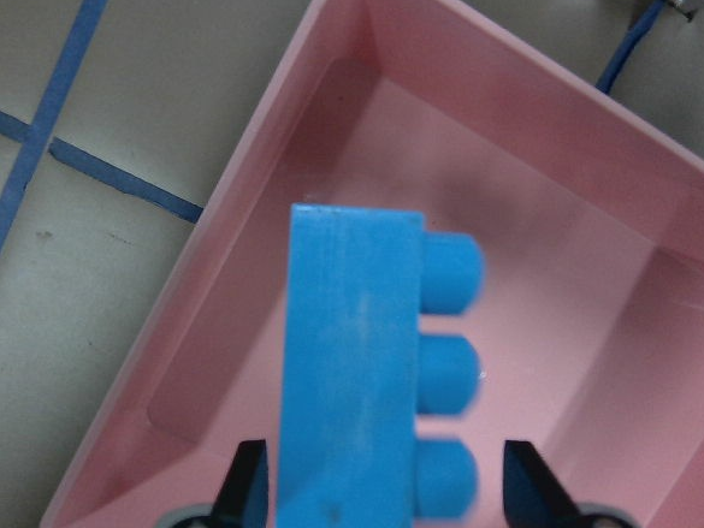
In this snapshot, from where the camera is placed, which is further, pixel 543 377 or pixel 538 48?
pixel 543 377

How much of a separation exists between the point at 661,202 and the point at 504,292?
0.091 metres

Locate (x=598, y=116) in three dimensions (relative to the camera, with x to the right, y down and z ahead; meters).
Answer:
(0.091, -0.055, 0.206)

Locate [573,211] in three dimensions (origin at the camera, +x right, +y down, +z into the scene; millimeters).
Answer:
(122, -29, 308)

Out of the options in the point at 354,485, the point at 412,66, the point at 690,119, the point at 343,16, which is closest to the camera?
the point at 354,485

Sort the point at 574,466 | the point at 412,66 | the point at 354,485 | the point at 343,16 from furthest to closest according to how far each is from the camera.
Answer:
the point at 574,466
the point at 412,66
the point at 343,16
the point at 354,485

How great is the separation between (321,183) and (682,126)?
0.203m

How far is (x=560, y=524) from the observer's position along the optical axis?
4.48 inches

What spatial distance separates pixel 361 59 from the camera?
27.8cm

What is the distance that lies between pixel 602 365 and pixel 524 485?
0.216m

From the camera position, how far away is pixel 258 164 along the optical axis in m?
0.238

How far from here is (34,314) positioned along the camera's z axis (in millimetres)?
290

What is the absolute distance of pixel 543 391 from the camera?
32.4 cm

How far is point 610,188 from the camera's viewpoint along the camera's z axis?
27.1 centimetres

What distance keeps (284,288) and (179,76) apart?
12.0 cm

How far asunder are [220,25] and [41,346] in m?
0.191

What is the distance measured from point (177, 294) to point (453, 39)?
0.449 feet

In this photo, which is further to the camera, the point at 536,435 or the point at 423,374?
the point at 536,435

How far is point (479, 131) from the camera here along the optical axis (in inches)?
11.44

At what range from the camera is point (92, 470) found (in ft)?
0.694

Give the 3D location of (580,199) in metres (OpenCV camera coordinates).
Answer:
(0.125, -0.036, 0.307)

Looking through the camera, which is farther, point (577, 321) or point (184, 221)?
point (577, 321)

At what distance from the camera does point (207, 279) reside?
0.289 meters
